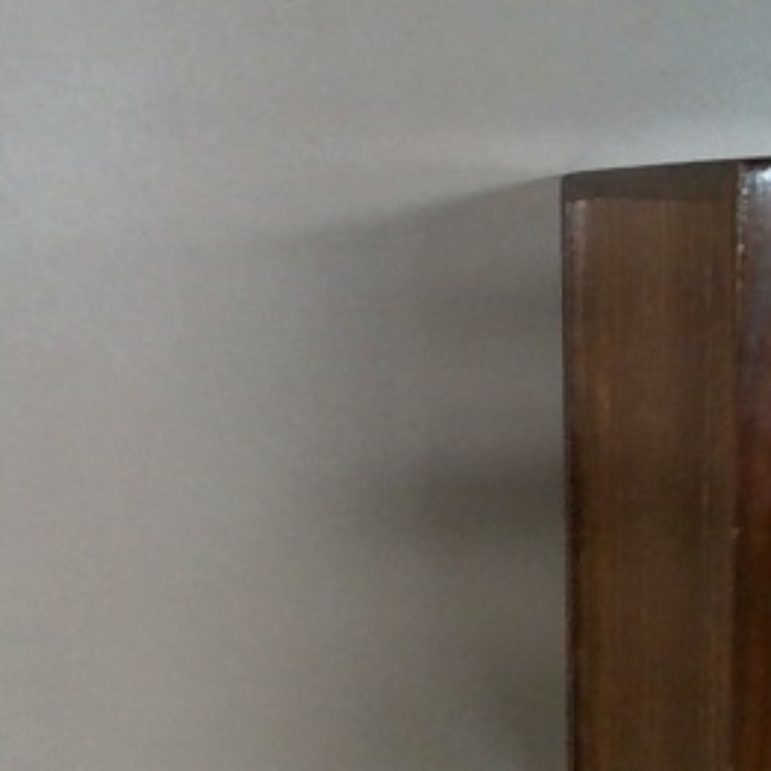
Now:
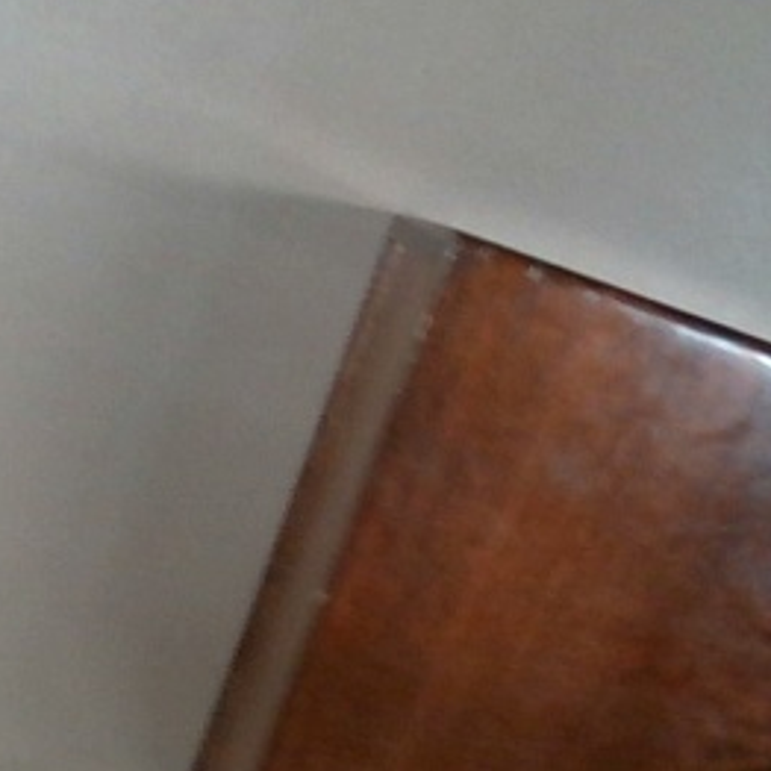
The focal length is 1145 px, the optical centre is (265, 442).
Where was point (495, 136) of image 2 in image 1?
[625, 66]
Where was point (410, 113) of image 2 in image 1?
[539, 79]
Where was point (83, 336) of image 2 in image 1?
[322, 402]
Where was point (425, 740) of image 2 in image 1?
out of view
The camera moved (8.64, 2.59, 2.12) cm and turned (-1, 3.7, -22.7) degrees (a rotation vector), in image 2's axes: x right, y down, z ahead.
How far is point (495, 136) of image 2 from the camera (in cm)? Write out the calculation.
Match in image 1: (625, 66)
Lens distortion: small
Without the rotation = (625, 66) rotated by (1, -3.7, 22.7) degrees = (667, 204)
Disparity in x = 667 − 495 = 172 px
Pixels from centre = 667 − 265 = 402 px
Depth = (focal length × move right − pixels from centre × move ahead) / disparity = (1145 × 8.64 − 402 × 2.12) / 172 = (9892.8 − 852.24) / 172 = 9040.56 / 172 = 52.6 cm
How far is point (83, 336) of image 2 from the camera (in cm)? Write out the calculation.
Match in image 1: (322, 402)
Lens distortion: small
Without the rotation = (322, 402) rotated by (1, -3.7, 22.7) degrees = (265, 393)
Disparity in x = 265 − 83 = 182 px
Pixels from centre = 265 − 265 = 0 px
Depth = (focal length × move right − pixels from centre × move ahead) / disparity = (1145 × 8.64 − 0 × 2.12) / 182 = (9892.8 − 0) / 182 = 9892.8 / 182 = 54.4 cm
